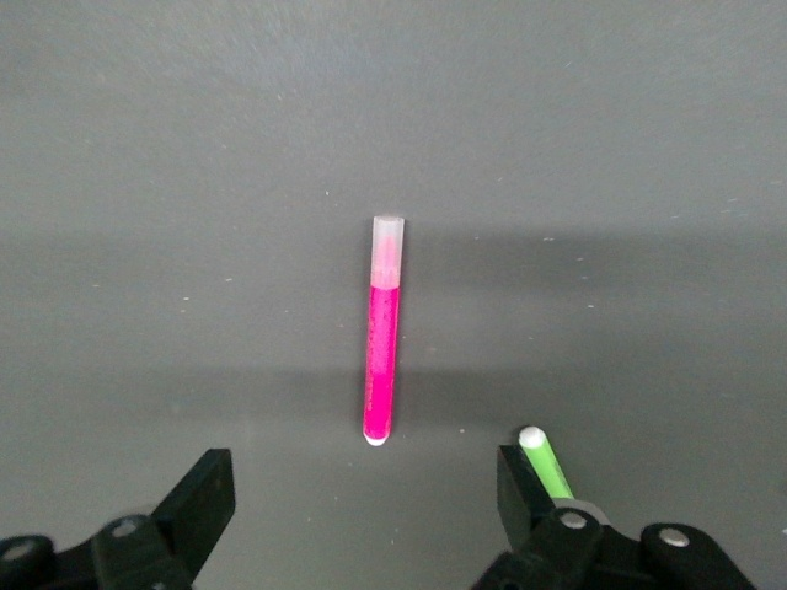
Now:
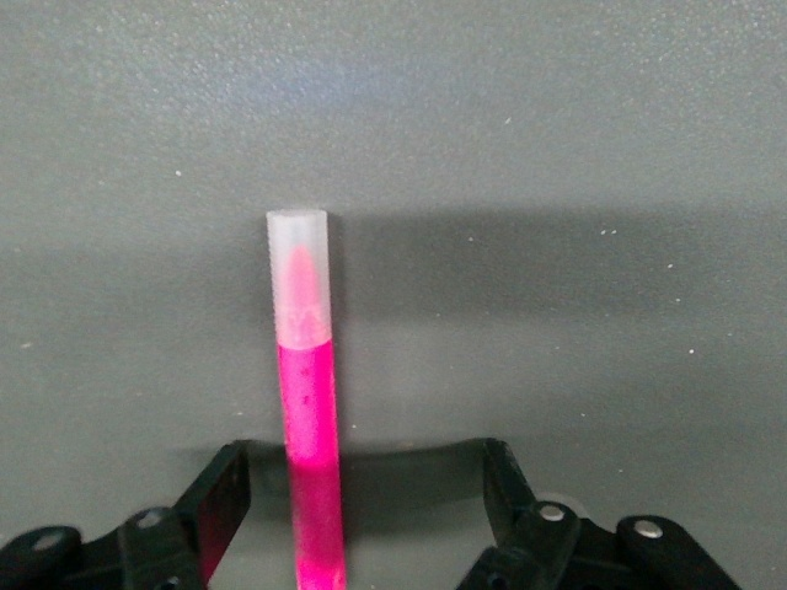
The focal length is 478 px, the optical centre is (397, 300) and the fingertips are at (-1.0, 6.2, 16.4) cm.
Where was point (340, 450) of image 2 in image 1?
[396, 362]
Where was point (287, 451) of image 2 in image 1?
[368, 352]
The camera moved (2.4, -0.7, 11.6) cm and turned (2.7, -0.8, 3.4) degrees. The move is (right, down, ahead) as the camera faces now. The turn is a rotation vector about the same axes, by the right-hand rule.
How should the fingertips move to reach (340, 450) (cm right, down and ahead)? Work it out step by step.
Match in image 1: (396, 362)
Lens distortion: small
Without the rotation = (396, 362) rotated by (-2.7, 0.8, -3.4) degrees = (407, 385)
Disparity in x = 407 - 340 = 67 px
Pixels from centre = 407 - 397 = 10 px
Depth = (focal length * move right - pixels from centre * move ahead) / disparity = (478 * 2.4 - 10 * 11.6) / 67 = (1147.2 - 116) / 67 = 1031.2 / 67 = 15.4 cm
Right of the camera = (x - centre x) * depth / focal length = (340 - 397) * 15.4 / 478 = -1.8 cm
Down from the camera = (y - centre y) * depth / focal length = (450 - 300) * 15.4 / 478 = 4.8 cm
Offset = (right, down, depth) - fingertips = (-1.8, 4.8, 15.4) - (-1.0, 6.2, 16.4) = (-0.8, -1.4, -1.0) cm
Is that point where the fingertips would close? maybe
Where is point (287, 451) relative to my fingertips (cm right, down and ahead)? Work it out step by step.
Match in image 1: (368, 352)
Lens distortion: small
Without the rotation = (368, 352) rotated by (-2.7, 0.8, -3.4) degrees = (378, 376)
Disparity in x = 378 - 287 = 91 px
Pixels from centre = 378 - 397 = -19 px
Depth = (focal length * move right - pixels from centre * move ahead) / disparity = (478 * 2.4 - (-19) * 11.6) / 91 = (1147.2 - (-220.4)) / 91 = 1367.6 / 91 = 15.0 cm
Right of the camera = (x - centre x) * depth / focal length = (287 - 397) * 15.0 / 478 = -3.5 cm
Down from the camera = (y - centre y) * depth / focal length = (451 - 300) * 15.0 / 478 = 4.7 cm
Offset = (right, down, depth) - fingertips = (-3.5, 4.7, 15.0) - (-1.0, 6.2, 16.4) = (-2.5, -1.5, -1.4) cm
Is that point where the fingertips would close? maybe
